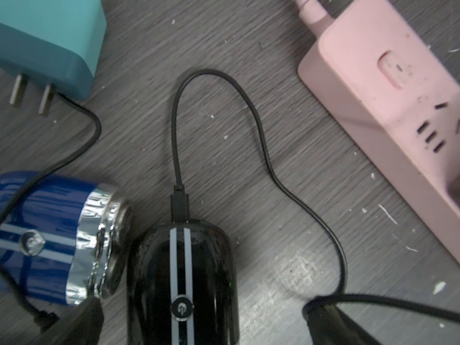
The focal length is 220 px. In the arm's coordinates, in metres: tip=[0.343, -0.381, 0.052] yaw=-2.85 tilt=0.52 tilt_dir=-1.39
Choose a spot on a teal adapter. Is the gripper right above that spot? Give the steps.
Teal adapter: pixel (41, 37)
Spot straight below the gripper: (201, 308)
Offset right in the image ≈ -0.071 m
Offset up in the image ≈ 0.111 m
Image right, in the arm's axes = (cos(yaw), sin(yaw)) = (cos(-2.85), sin(-2.85)) = (-0.958, -0.287)
Image up, in the arm's axes = (-sin(yaw), cos(yaw)) = (0.287, -0.958)
Move = offset right × image right + offset up × image up = -0.071 × (-0.958, -0.287) + 0.111 × (0.287, -0.958) = (0.100, -0.086) m
New position = tip + move = (0.343, -0.381) + (0.100, -0.086) = (0.443, -0.467) m
Distance to move = √(0.100² + (-0.086)²) = 0.132 m
Lined up (within 0.02 m)? 0.132 ≥ 0.02, so no
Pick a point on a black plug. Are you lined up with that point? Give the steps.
Black plug: pixel (179, 197)
Spot straight below the gripper: (201, 308)
Offset right in the image ≈ -0.011 m
Offset up in the image ≈ 0.046 m
Image right, in the arm's axes = (cos(yaw), sin(yaw)) = (cos(-2.85), sin(-2.85)) = (-0.958, -0.287)
Image up, in the arm's axes = (-sin(yaw), cos(yaw)) = (0.287, -0.958)
Move = offset right × image right + offset up × image up = -0.011 × (-0.958, -0.287) + 0.046 × (0.287, -0.958) = (0.024, -0.041) m
New position = tip + move = (0.343, -0.381) + (0.024, -0.041) = (0.367, -0.422) m
Distance to move = √(0.024² + (-0.041)²) = 0.048 m
Lined up (within 0.02 m)? 0.048 ≥ 0.02, so no
